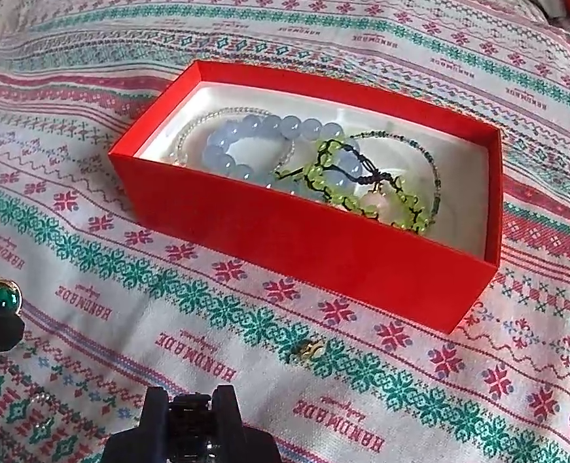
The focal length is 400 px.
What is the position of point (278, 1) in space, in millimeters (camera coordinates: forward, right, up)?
(378, 7, 243)

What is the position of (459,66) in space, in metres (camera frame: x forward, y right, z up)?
(0.316, 0.161, 0.149)

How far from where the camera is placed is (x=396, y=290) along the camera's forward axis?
17.1 cm

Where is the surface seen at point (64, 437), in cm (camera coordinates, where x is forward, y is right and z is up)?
(13.9, -9.3, -8.9)

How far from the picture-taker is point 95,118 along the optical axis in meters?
0.265

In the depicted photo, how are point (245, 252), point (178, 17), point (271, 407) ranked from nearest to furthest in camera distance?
point (271, 407) < point (245, 252) < point (178, 17)

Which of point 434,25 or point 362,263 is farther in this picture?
point 434,25

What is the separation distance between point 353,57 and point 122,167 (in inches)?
8.88

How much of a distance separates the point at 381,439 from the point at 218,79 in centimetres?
21.0

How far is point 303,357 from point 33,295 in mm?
148

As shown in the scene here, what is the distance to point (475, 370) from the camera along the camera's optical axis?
0.163 meters

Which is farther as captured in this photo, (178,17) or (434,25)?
(178,17)

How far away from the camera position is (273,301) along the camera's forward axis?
0.610ft

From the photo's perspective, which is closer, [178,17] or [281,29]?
[281,29]

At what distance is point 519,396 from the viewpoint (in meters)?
0.154

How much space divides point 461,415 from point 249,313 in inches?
4.22

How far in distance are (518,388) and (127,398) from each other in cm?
18.1

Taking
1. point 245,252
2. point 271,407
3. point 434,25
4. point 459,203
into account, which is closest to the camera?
point 271,407

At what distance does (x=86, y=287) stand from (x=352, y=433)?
152 mm

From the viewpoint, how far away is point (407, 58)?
317mm

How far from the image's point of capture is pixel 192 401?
114 mm

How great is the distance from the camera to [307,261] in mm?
183

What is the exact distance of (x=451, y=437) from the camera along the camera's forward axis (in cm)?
14.4
